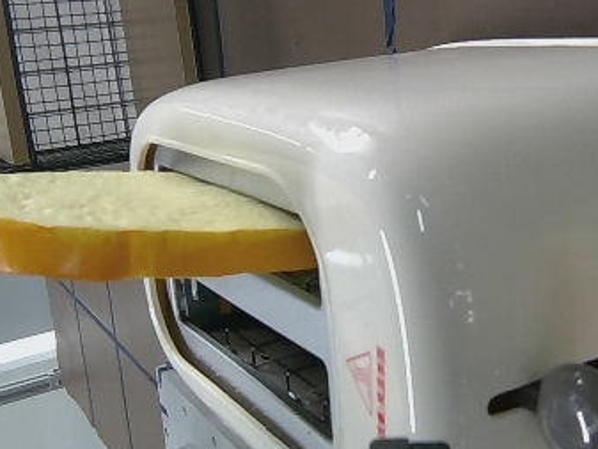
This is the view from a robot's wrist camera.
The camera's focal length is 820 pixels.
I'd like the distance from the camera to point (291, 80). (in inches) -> about 10.5 in
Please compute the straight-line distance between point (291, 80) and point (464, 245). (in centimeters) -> about 11.1 cm
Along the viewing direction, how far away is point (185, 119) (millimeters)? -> about 286 mm
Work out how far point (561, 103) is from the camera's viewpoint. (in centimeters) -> about 21.1 cm
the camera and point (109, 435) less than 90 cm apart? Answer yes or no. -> no
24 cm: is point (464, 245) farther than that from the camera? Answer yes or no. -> no
